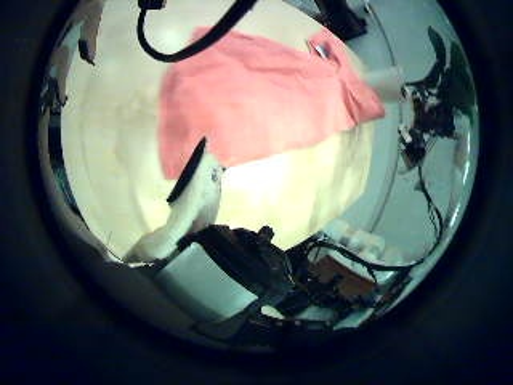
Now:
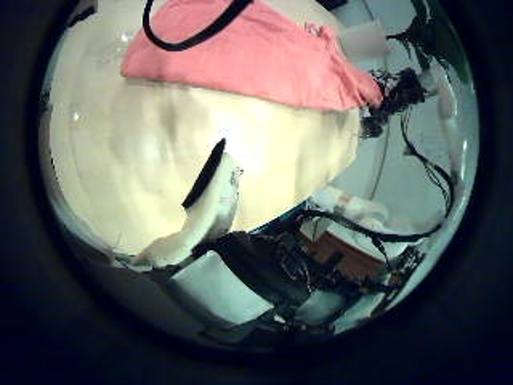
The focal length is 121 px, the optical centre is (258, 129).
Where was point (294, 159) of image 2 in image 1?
[315, 204]
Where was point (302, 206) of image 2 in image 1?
[313, 237]
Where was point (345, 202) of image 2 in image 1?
[350, 235]
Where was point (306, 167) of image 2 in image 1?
[323, 208]
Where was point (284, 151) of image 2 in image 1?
[309, 199]
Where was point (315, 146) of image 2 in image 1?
[332, 191]
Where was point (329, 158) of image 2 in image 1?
[342, 197]
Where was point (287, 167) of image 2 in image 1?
[309, 210]
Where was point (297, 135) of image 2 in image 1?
[320, 185]
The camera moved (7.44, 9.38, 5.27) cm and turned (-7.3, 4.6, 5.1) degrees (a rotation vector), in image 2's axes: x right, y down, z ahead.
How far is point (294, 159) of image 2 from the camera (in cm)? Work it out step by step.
Match in image 1: (315, 204)
Lens distortion: too large to triangulate
Depth ≈ 30.1 cm
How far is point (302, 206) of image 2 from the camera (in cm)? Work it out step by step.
Match in image 1: (313, 237)
Lens distortion: too large to triangulate
Depth ≈ 43.5 cm
